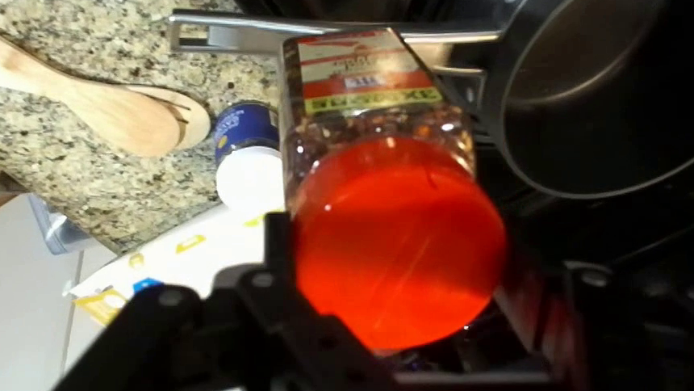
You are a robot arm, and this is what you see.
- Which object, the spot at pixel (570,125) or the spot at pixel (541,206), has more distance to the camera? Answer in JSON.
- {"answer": "spot at pixel (541,206)"}
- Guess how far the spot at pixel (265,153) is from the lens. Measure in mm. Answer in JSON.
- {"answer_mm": 474}
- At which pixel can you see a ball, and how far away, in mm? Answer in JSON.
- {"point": null, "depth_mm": null}
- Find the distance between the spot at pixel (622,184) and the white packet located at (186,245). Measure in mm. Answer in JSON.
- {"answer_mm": 376}
